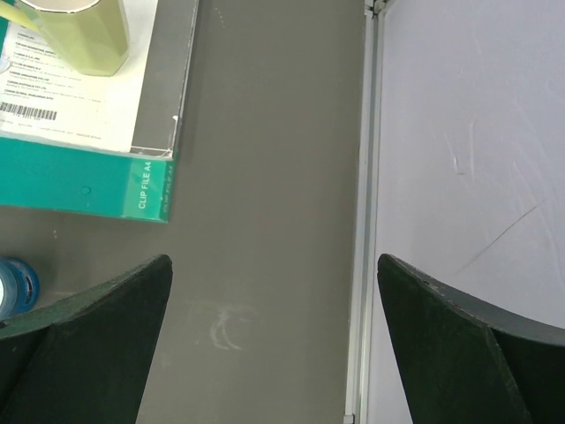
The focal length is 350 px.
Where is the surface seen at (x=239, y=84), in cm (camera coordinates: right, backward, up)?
(-5.4, -43.9, 16.6)

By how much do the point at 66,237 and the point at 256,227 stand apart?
0.20 m

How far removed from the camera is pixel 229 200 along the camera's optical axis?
16.28 inches

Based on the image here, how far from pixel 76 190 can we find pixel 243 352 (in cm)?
25.0

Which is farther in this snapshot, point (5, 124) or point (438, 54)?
point (438, 54)

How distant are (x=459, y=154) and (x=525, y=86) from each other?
0.283 feet

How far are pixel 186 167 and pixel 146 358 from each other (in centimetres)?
30.9

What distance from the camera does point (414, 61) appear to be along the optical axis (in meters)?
0.47

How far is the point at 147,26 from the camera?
0.39m

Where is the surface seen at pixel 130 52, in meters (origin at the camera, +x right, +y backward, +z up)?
(-0.171, -0.384, 0.182)

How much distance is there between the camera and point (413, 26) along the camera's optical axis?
1.592 ft

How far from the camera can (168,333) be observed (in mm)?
373

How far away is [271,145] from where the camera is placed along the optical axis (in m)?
0.44

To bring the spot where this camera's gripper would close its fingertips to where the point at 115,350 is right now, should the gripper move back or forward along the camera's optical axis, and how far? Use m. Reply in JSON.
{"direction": "back", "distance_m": 0.051}

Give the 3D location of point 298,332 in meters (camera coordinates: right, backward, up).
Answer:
(0.020, -0.416, -0.141)

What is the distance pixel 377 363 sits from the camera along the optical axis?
45.2 cm

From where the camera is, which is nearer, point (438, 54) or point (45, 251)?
point (45, 251)

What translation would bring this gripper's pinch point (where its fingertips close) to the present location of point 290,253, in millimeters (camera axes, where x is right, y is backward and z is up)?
(13, -277, -28)

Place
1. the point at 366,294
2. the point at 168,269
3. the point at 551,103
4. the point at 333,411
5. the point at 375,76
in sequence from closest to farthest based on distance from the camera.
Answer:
the point at 168,269 → the point at 551,103 → the point at 333,411 → the point at 366,294 → the point at 375,76

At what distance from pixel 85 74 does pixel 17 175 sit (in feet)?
0.41

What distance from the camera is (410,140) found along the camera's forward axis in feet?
1.49

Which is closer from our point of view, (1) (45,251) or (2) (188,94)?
(1) (45,251)

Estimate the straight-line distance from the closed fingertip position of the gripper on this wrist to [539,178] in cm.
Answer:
26.4

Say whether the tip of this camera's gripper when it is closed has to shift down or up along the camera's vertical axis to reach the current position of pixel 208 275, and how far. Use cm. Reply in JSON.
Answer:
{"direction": "down", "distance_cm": 4.8}

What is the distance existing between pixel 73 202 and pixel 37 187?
0.121 ft

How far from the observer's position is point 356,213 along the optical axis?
0.46m

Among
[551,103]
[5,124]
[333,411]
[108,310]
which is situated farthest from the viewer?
[333,411]
